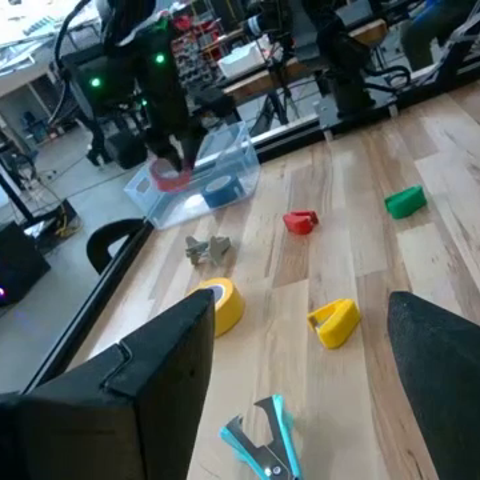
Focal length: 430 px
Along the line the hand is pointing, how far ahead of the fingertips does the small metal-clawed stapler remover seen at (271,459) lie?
Approx. 0.098 m.
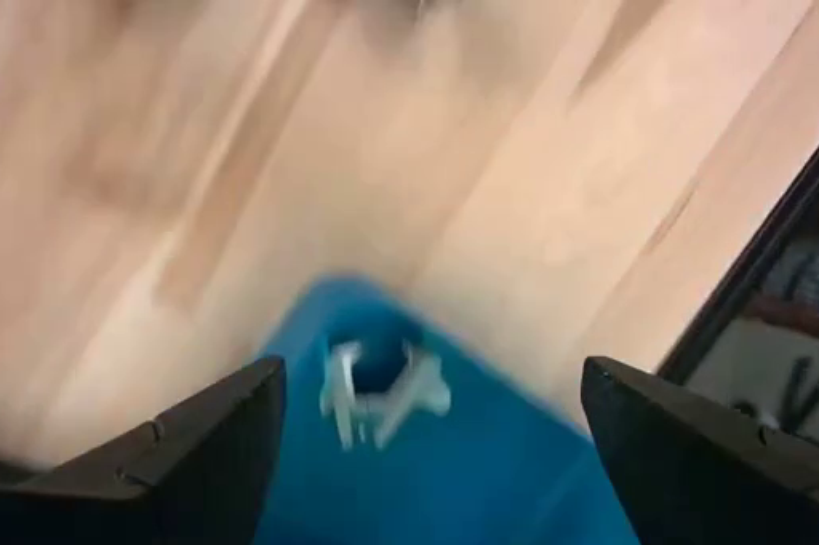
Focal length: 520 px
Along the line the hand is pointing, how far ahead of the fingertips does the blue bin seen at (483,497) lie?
Approx. 0.115 m.
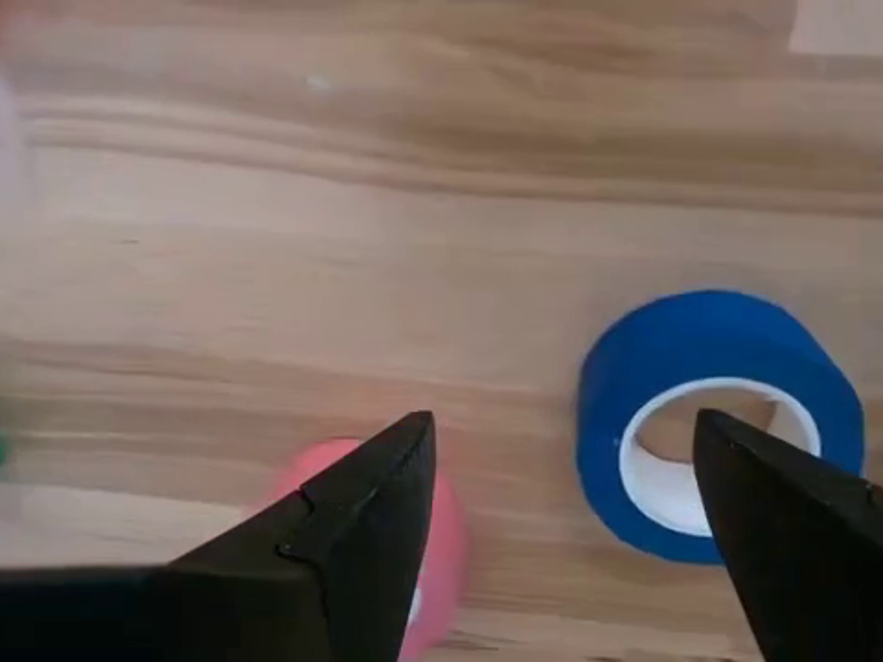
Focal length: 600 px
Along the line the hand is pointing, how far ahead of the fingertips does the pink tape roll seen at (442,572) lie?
Approx. 0.042 m.
